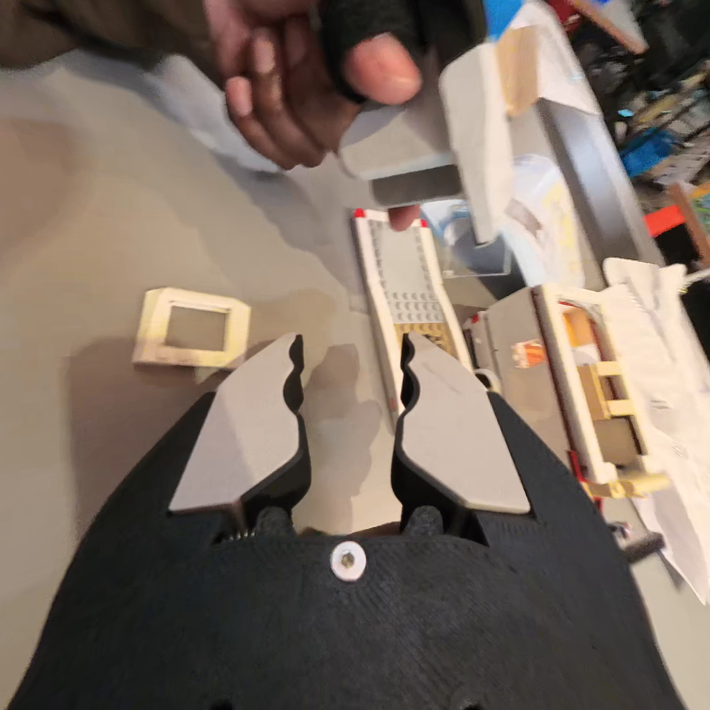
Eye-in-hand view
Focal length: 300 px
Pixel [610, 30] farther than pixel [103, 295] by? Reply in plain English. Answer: The offset in depth of pixel [610, 30] relative to pixel [103, 295] is 1459mm.
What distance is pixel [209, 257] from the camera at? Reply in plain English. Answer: Seen from the camera, pixel [209, 257] lies at a depth of 167mm.
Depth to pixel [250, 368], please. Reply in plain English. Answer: In this image, the depth of pixel [250, 368] is roughly 103mm.
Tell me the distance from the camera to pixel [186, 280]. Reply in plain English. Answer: The camera is separated from pixel [186, 280] by 158mm.
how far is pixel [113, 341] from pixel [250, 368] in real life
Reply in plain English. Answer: The direct distance between pixel [250, 368] and pixel [113, 341] works out to 84mm.
